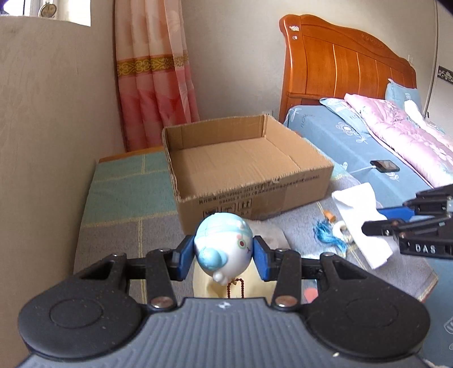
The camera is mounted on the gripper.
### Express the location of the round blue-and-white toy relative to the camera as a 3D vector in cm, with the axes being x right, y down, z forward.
0.1, 3.4, 12.4

